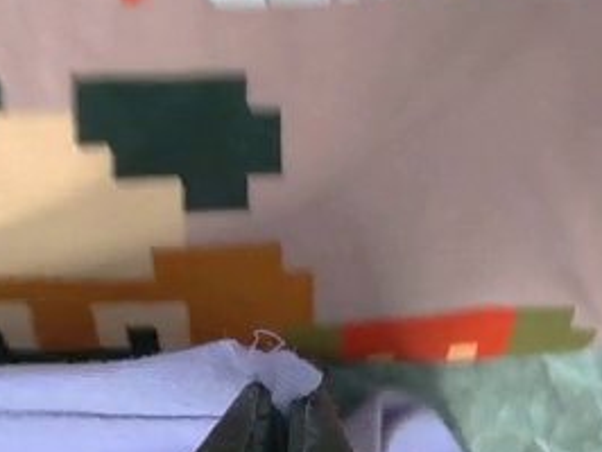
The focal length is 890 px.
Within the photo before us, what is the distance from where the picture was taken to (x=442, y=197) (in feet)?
0.627

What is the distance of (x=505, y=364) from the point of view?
0.797ft

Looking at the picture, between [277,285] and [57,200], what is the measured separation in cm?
4.9

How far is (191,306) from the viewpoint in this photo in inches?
7.63

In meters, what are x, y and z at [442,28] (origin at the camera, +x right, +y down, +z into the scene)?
(0.029, -0.040, 0.183)

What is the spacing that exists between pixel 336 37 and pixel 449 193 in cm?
4.1

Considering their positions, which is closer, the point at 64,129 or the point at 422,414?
the point at 64,129

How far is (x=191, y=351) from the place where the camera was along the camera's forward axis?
0.195m

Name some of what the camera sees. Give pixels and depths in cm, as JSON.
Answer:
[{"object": "salmon-pink printed t-shirt", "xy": [254, 30], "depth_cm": 17.8}]

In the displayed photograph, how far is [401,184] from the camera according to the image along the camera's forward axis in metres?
0.189

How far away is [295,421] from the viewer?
12.5 cm

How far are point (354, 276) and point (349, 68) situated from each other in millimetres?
44

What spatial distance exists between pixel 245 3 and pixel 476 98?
0.051 m

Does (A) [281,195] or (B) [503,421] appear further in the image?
(B) [503,421]

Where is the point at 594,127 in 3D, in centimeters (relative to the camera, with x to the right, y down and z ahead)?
(6.2, -2.1, 18.8)

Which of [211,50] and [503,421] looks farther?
[503,421]

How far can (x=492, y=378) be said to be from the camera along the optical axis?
0.802ft

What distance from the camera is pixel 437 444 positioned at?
242 mm
